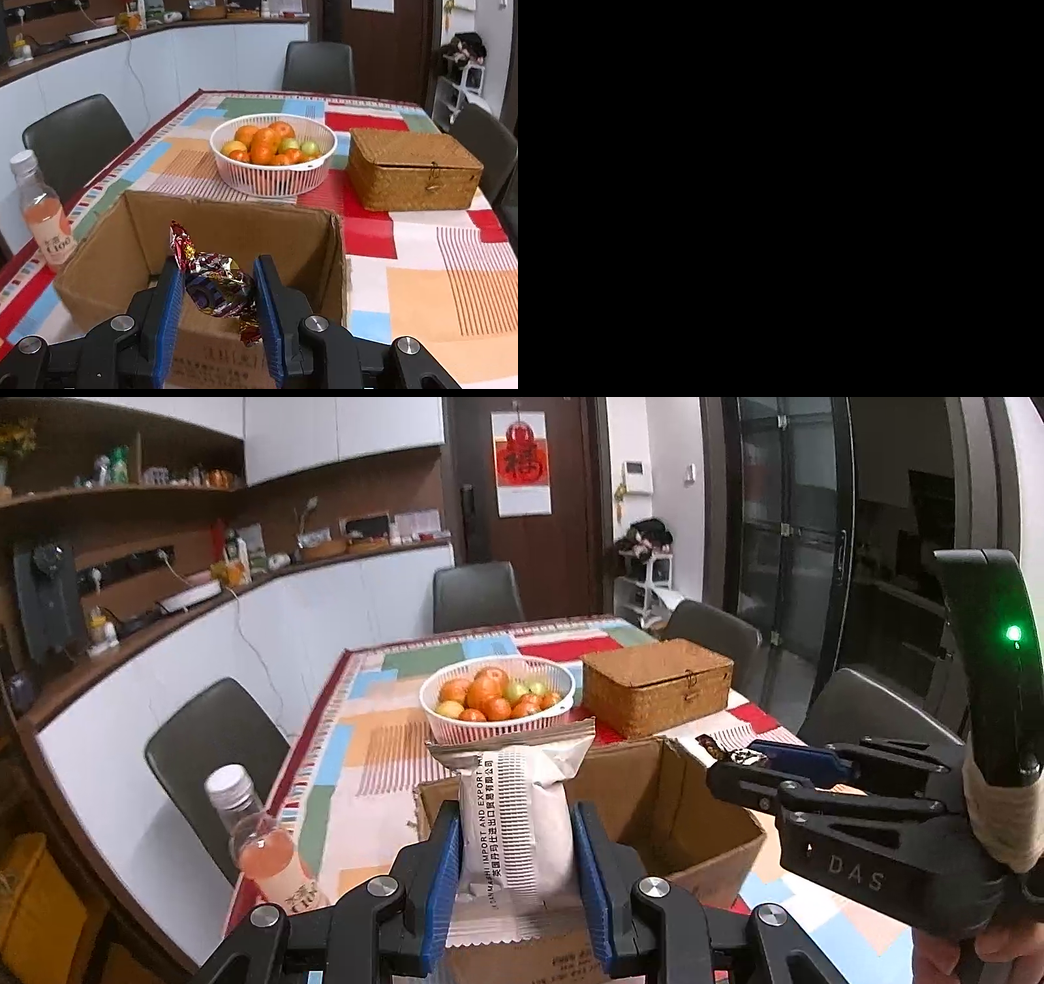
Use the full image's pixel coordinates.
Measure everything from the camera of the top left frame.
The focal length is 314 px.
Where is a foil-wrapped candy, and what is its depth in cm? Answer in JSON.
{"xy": [216, 280], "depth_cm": 11.0}
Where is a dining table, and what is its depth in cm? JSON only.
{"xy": [468, 287], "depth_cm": 32.5}
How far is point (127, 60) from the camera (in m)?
1.509
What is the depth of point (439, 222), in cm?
45.3
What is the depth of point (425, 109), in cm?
191.7
